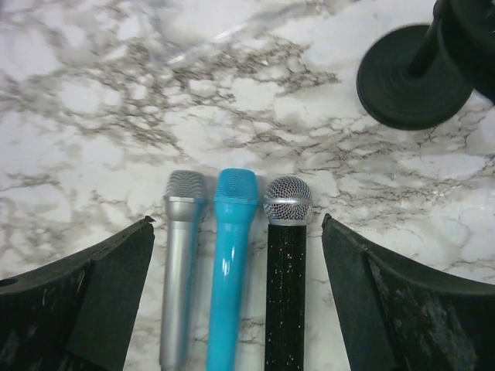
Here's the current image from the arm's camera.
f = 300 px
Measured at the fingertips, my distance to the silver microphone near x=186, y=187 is 18.4 centimeters.
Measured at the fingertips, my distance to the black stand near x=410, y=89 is 25.4 centimeters.
